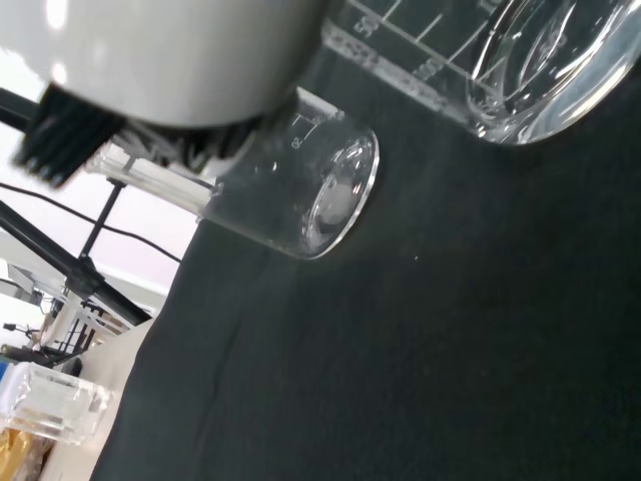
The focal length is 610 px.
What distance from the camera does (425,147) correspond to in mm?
207

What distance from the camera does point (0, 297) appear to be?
412.7 cm

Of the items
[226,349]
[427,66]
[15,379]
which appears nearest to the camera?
[427,66]

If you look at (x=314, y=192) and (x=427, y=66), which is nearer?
(x=427, y=66)

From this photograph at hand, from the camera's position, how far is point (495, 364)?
13.2 cm

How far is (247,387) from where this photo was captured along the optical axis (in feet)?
0.852

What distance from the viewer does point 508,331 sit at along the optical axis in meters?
0.133

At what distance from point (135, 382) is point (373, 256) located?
0.328 m

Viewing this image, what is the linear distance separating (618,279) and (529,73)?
0.165 feet

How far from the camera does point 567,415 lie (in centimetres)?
11.1

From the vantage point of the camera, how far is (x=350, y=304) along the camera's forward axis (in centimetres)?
20.7

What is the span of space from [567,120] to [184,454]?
9.36 inches

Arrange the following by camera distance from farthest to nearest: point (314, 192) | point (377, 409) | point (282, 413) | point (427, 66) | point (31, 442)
1. point (31, 442)
2. point (314, 192)
3. point (282, 413)
4. point (377, 409)
5. point (427, 66)

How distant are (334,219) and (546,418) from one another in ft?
0.483

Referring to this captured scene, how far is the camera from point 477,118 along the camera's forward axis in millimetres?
153

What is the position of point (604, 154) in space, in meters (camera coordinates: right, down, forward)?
(0.059, -0.018, 0.129)

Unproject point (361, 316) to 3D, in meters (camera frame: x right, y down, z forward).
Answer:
(0.012, 0.024, 0.196)

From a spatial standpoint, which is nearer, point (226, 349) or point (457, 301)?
point (457, 301)

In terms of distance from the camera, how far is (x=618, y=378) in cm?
10.4

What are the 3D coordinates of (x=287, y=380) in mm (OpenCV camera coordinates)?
(-13, 51, 226)

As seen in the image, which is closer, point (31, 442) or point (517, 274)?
point (517, 274)

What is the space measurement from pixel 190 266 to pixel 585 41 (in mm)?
397

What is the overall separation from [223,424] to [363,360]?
10.9cm
